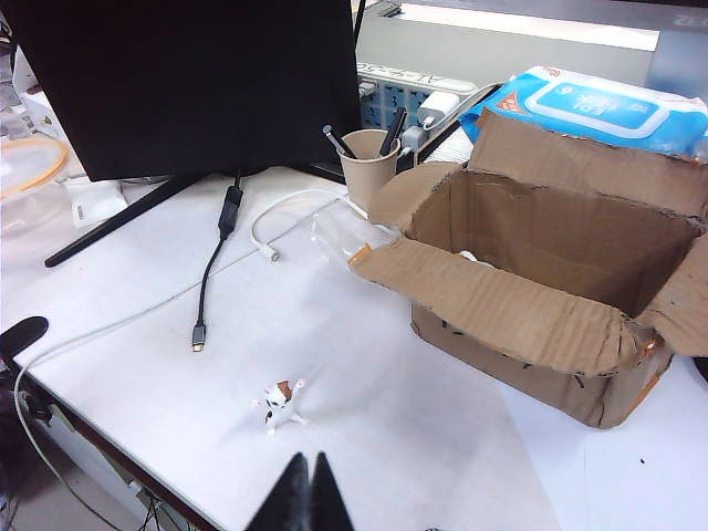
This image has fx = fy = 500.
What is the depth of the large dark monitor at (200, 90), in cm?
58.0
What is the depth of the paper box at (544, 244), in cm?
43.1
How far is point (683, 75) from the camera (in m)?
0.479
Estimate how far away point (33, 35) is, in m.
0.543
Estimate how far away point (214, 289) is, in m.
0.563
